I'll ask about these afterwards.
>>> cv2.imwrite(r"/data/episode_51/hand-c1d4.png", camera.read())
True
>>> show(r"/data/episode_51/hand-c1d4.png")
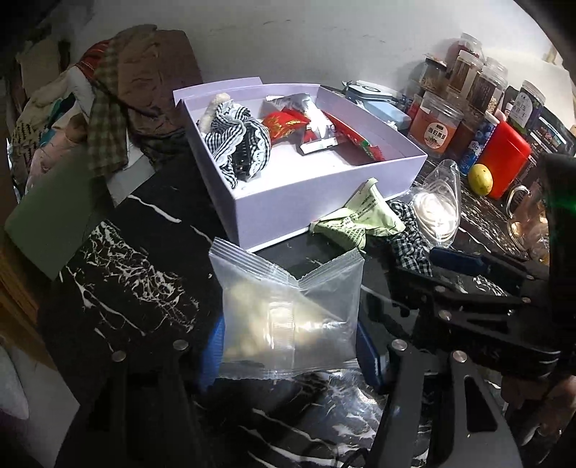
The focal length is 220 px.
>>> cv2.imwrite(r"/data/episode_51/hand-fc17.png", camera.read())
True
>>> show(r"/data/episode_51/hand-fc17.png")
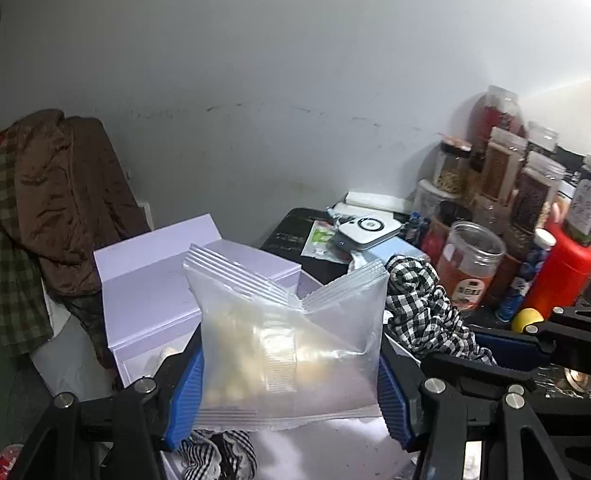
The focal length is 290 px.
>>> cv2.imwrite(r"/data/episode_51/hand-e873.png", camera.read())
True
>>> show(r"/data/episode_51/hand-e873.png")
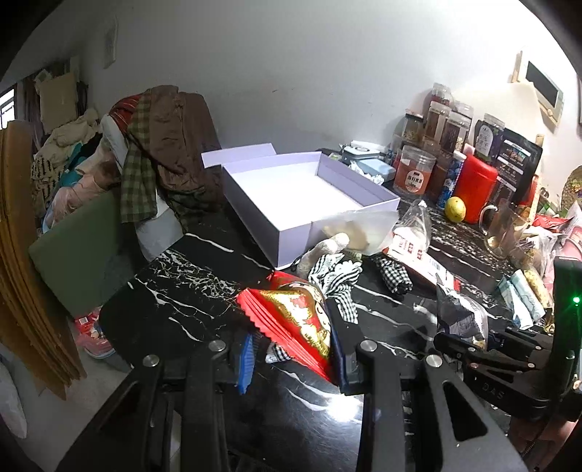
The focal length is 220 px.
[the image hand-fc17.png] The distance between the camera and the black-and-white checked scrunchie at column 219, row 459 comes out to 6.0 inches.
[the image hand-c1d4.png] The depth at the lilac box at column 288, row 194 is 5.5 inches.
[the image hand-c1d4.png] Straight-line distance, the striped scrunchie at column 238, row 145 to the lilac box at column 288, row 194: 3.2 inches.
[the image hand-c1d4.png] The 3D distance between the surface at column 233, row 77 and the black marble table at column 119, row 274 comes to 30.3 inches.
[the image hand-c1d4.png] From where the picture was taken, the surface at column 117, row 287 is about 5.4 inches away.
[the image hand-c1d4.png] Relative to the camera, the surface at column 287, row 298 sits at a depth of 4.3 inches.
